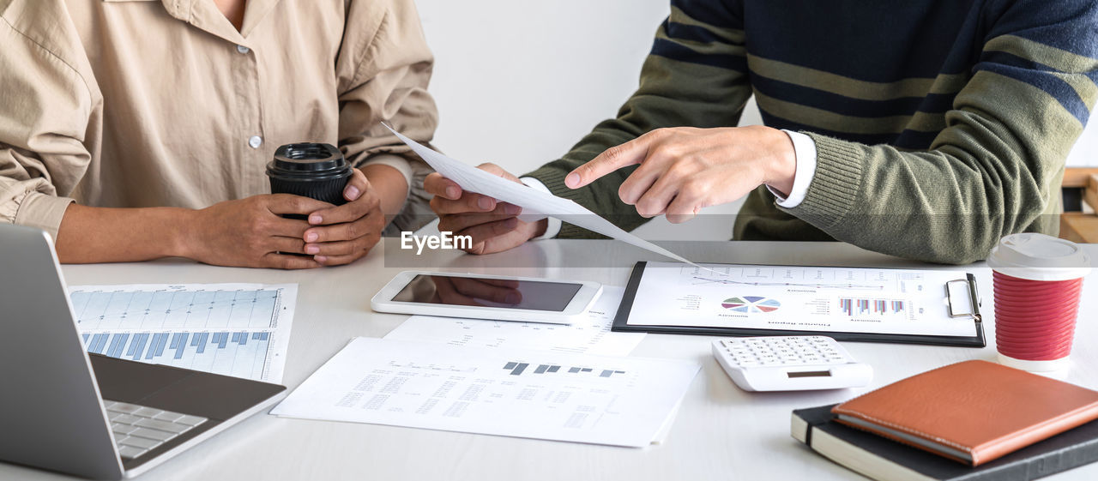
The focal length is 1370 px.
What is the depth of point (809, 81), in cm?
155.0
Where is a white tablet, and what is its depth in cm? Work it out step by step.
Pixel: (486, 297)
Opposite edges: (375, 294), (594, 301)
Apparent span = sqrt((594 - 375)**2 + (301 - 294)**2) = 219 px
Physical span ~ 19.3 cm
Depth = focal length * physical span / apparent span = 1370 * 19.3 / 219 = 120.7 cm
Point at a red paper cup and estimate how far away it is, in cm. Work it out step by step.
Pixel: (1036, 299)
Opposite edges: (1034, 370), (1039, 234)
Apparent span = sqrt((1039 - 1034)**2 + (370 - 234)**2) = 136 px
Physical span ~ 10.0 cm
Depth = focal length * physical span / apparent span = 1370 * 10.0 / 136 = 100.7 cm
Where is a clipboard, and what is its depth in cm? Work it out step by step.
Pixel: (950, 288)
Opposite edges: (618, 314), (980, 321)
Apparent span = sqrt((980 - 618)**2 + (321 - 314)**2) = 362 px
Physical span ~ 30.6 cm
Depth = focal length * physical span / apparent span = 1370 * 30.6 / 362 = 115.8 cm
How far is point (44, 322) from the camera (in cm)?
84.3
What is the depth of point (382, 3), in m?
1.563
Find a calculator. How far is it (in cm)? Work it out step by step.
Pixel: (789, 363)
Opposite edges: (714, 356), (871, 370)
Apparent span = sqrt((871 - 714)**2 + (370 - 356)**2) = 158 px
Physical span ~ 11.6 cm
Depth = focal length * physical span / apparent span = 1370 * 11.6 / 158 = 100.6 cm
